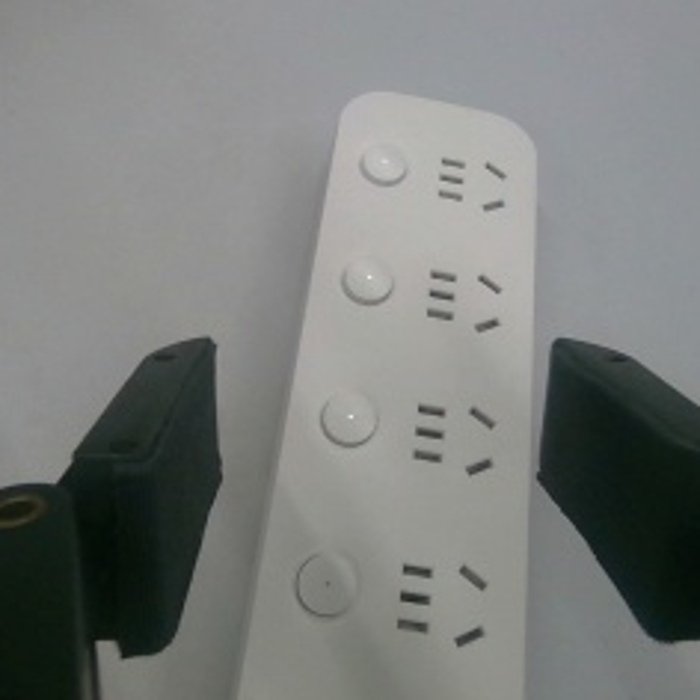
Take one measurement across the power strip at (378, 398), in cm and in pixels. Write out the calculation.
Physical size ≈ 6.6 cm
Endpoints: (292, 395), (529, 404)
Size in the image = √((529 - 292)² + (404 - 395)²) = 237 px
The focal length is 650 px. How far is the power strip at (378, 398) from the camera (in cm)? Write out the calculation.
Distance = focal length · physical size / size in the image = 650 · 6.6 / 237 = 18.1 cm
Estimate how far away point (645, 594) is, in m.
0.081
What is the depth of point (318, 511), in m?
0.161
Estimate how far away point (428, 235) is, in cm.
19.7
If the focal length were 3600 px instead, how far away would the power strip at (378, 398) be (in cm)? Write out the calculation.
Distance = focal length · physical size / size in the image = 3600 · 6.6 / 237 = 100.3 cm
